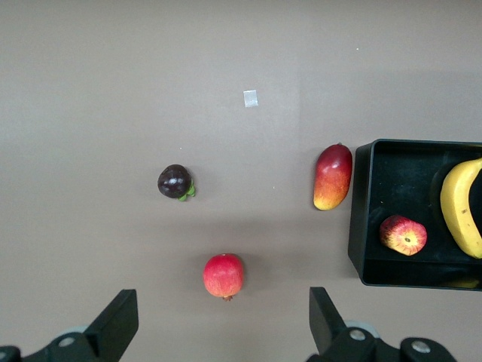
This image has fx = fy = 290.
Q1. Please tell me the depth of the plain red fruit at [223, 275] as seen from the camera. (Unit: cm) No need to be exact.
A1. ~52 cm

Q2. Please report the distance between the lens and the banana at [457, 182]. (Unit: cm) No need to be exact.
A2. ~52 cm

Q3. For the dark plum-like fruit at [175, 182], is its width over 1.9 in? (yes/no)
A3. yes

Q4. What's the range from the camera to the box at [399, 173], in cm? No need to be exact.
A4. ~55 cm

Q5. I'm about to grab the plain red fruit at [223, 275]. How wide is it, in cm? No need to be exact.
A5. ~7 cm

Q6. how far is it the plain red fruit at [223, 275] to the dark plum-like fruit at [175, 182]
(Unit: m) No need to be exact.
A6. ~0.19 m

